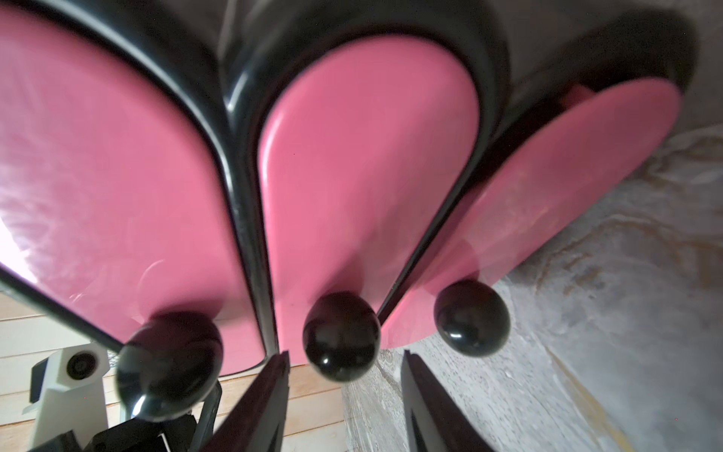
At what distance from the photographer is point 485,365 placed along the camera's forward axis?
0.504ft

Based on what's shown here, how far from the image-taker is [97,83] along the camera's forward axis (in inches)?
1.50

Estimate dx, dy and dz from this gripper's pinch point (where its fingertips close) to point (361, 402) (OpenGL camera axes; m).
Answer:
(0.023, -0.228, -0.325)

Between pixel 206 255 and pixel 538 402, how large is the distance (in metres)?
0.159

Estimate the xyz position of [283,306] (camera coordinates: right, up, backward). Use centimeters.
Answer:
(-2.4, -3.0, -9.8)

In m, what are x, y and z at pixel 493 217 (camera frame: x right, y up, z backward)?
(0.046, 0.001, -0.079)

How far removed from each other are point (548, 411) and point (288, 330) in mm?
126

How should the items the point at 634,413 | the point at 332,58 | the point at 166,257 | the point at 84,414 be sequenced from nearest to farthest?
1. the point at 332,58
2. the point at 166,257
3. the point at 634,413
4. the point at 84,414

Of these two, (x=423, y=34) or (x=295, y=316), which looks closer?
(x=423, y=34)

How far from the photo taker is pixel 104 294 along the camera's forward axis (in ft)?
0.232

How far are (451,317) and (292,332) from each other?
7.1cm

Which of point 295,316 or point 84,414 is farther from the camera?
point 84,414

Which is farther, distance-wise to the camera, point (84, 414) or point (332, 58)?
point (84, 414)

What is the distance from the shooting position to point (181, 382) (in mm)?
79

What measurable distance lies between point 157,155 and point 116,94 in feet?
0.033

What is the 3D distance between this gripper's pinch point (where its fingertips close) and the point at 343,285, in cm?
2.9

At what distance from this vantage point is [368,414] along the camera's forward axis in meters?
0.385

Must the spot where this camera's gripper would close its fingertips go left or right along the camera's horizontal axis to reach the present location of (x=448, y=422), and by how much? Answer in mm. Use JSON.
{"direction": "right", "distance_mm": 26}

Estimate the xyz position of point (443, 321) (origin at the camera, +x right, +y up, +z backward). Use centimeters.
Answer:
(4.2, -4.0, -11.0)

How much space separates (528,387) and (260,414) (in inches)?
5.28

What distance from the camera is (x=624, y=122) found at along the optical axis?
0.061 m

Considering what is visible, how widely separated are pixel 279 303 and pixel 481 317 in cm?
8.1

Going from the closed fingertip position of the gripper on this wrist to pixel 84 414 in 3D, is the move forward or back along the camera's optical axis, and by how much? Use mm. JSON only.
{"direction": "forward", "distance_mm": 105}

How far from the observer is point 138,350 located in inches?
3.08

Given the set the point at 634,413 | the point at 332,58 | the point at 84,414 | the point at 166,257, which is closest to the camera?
the point at 332,58

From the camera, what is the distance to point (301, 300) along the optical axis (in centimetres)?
9.7

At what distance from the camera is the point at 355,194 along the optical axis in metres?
0.061
